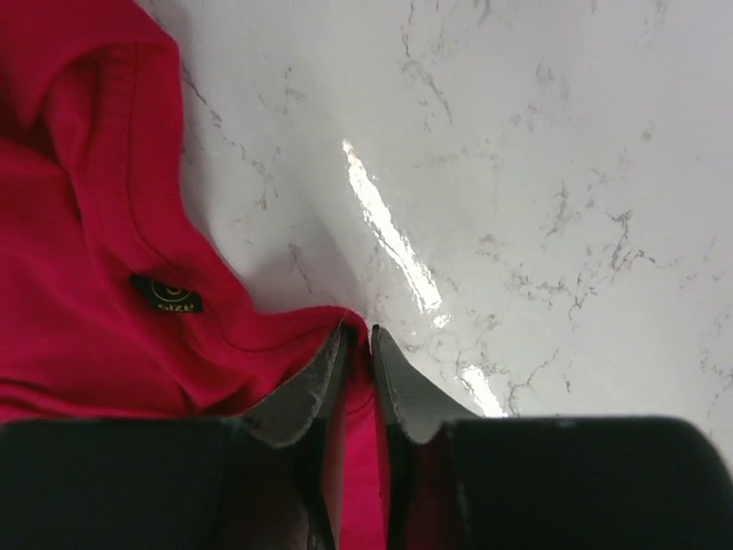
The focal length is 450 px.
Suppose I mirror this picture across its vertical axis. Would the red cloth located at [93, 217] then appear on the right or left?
right

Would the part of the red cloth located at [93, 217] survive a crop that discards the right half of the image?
yes

